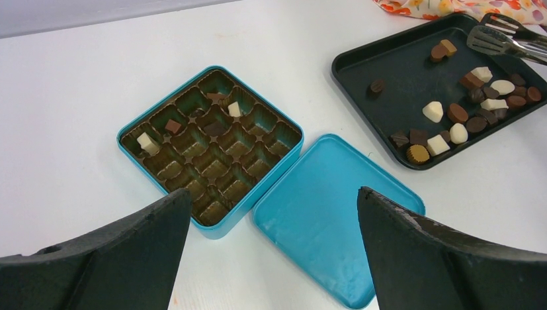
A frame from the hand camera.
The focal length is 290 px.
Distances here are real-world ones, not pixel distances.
Point (292, 52) lies at a distance from point (461, 241) of about 492 mm.
Looking at point (156, 70) and point (153, 173), the camera sits closer to point (153, 173).
Looking through the camera, point (431, 206) is about 405 mm away.
Point (292, 52) is at a depth of 523 mm.
Between point (501, 95) and point (461, 241), the one lying at greater depth is point (501, 95).
The z-distance from the camera to point (143, 33) is 523 mm.
